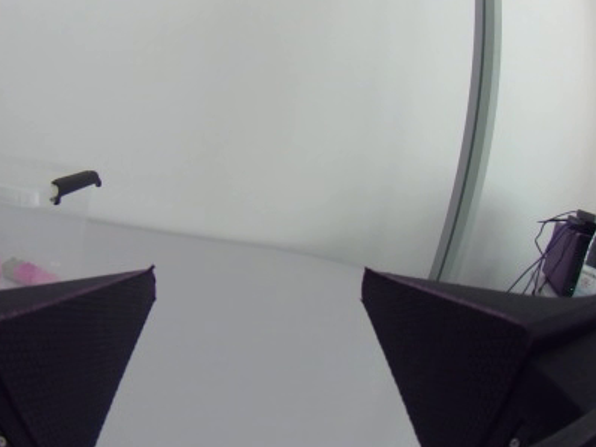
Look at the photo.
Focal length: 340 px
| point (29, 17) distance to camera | 51.9 centimetres |
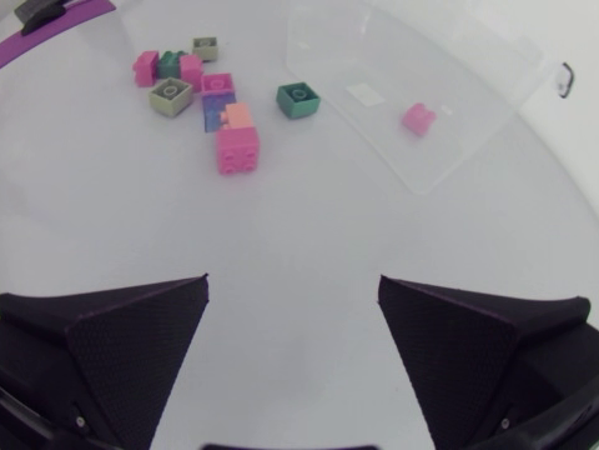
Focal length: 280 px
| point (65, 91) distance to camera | 23.1 centimetres |
